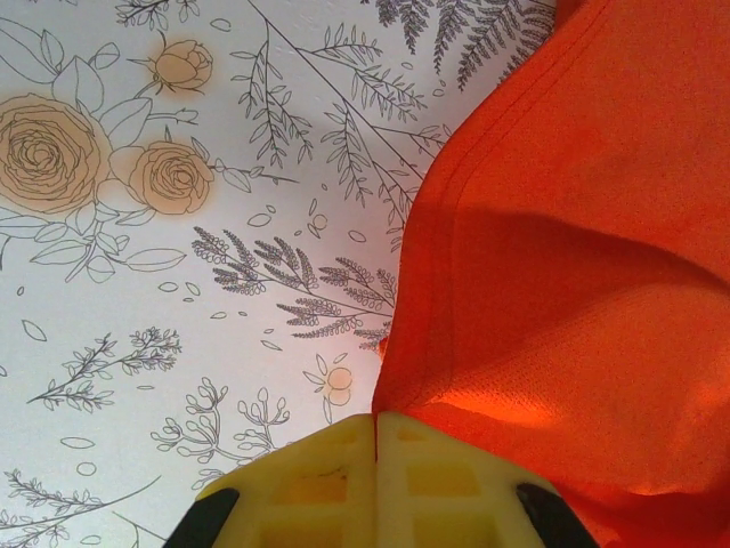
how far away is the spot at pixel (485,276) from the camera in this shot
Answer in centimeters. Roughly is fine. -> 20 centimeters.
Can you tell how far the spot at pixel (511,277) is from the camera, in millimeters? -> Somewhere near 200 millimeters.
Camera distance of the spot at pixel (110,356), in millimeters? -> Depth: 165 millimeters.
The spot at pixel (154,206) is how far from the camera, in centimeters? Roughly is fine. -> Looks like 16 centimeters.
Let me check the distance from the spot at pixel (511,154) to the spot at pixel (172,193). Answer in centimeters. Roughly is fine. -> I'd say 14 centimeters.
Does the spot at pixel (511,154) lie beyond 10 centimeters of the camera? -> yes
